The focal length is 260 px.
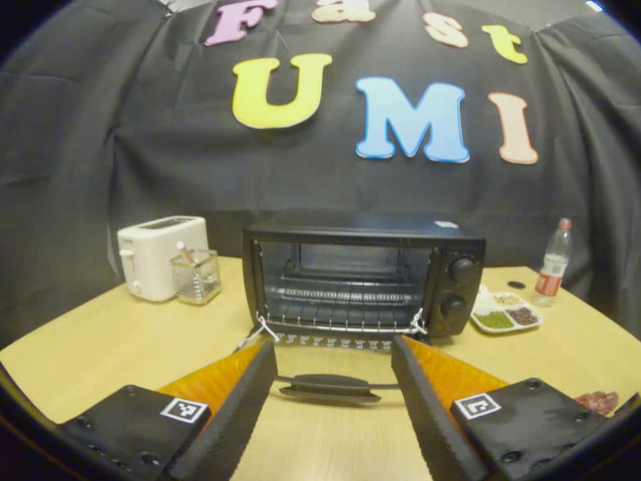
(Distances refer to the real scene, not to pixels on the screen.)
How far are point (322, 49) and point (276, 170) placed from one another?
1.665 ft

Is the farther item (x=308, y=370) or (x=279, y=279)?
(x=279, y=279)

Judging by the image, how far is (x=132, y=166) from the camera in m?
0.73

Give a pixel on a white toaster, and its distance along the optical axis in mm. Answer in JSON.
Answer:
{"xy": [161, 255], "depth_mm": 468}

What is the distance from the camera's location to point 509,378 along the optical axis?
249 mm

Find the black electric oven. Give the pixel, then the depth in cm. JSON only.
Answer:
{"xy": [365, 275], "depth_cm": 57.0}

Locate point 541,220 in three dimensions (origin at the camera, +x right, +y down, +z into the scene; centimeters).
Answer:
(80.0, -7.0, 67.7)

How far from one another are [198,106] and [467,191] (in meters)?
0.93

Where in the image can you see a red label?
(548, 285)

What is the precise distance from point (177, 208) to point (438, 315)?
82.6 centimetres

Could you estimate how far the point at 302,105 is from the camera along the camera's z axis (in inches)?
27.06

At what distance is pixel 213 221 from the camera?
2.561ft

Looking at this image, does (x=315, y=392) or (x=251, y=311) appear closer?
(x=315, y=392)

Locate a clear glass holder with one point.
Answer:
[195,275]

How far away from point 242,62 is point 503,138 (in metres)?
0.94

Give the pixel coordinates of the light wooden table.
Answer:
(92,336)

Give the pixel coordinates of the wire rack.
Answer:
[339, 308]

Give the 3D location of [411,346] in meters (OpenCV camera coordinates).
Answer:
(0.052, 0.070, 0.131)

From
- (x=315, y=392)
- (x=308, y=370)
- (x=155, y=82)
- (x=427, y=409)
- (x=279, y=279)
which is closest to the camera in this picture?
(x=427, y=409)

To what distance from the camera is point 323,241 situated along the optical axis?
35.0cm

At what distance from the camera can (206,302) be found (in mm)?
509

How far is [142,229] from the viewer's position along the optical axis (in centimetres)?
47.5

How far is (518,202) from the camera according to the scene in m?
0.69
